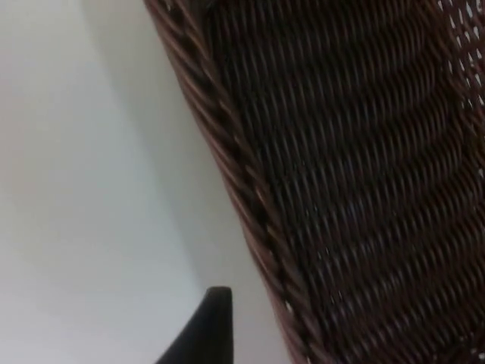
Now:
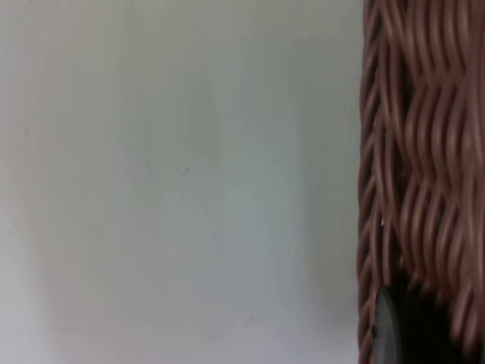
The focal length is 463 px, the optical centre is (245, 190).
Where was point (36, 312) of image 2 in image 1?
out of view
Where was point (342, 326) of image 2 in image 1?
out of view
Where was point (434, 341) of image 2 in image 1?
on the gripper
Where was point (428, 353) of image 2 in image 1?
on the gripper
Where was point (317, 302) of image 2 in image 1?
out of view
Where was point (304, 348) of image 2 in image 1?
out of view
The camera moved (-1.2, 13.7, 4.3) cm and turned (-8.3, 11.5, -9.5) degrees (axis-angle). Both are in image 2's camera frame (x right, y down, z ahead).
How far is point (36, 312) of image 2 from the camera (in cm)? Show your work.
Same point in image 1: out of view, so can't triangulate
Estimated depth ≈ 20.5 cm
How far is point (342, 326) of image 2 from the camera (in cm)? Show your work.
Same point in image 1: out of view, so can't triangulate
Estimated depth ≈ 28.9 cm
